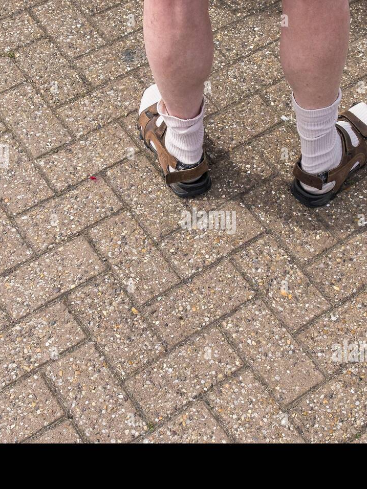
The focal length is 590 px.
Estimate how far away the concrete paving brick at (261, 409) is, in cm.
235.0
